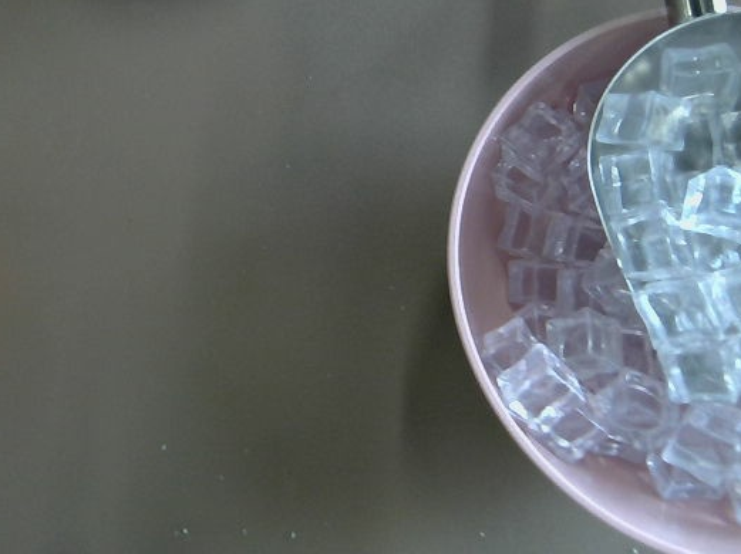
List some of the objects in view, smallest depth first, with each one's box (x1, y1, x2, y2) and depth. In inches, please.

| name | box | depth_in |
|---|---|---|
| clear plastic ice cube | [657, 341, 741, 403] | 9.3 |
| clear plastic ice cube | [633, 277, 724, 349] | 9.4 |
| clear plastic ice cube | [612, 209, 691, 281] | 9.6 |
| clear plastic ice cube | [595, 91, 691, 151] | 9.8 |
| clear plastic ice cube | [496, 344, 586, 433] | 10.0 |
| clear plastic ice cube | [646, 453, 725, 501] | 10.0 |
| clear plastic ice cube | [592, 369, 680, 453] | 10.1 |
| clear plastic ice cube | [546, 308, 623, 382] | 10.5 |
| clear plastic ice cube | [481, 315, 538, 376] | 10.6 |
| clear plastic ice cube | [501, 102, 583, 180] | 10.9 |
| clear plastic ice cube | [508, 259, 562, 305] | 11.9 |

